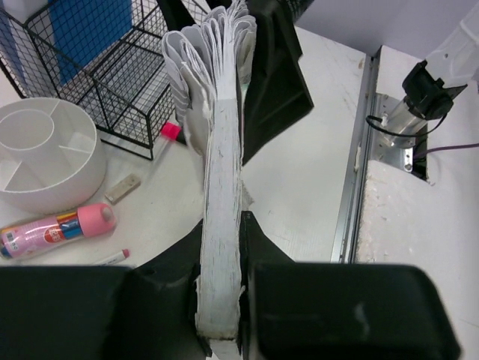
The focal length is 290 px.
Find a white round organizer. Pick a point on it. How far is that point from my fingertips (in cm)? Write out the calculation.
Where the fingertips would meet: at (230, 216), depth ≈ 14.9 cm
White round organizer: at (46, 149), depth ≈ 35.4 cm
Forward = object depth - fingertip depth = 35.4 - 14.9 = 20.5 cm
Right of the fingertips ≈ -23.3 cm
Down from the fingertips ≈ -5.8 cm
Total distance = sqrt(forward^2 + right^2 + down^2) = sqrt(20.5^2 + (-23.3)^2 + (-5.8)^2) = 31.6 cm
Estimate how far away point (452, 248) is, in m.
0.513
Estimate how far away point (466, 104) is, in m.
0.721
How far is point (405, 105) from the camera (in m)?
0.558
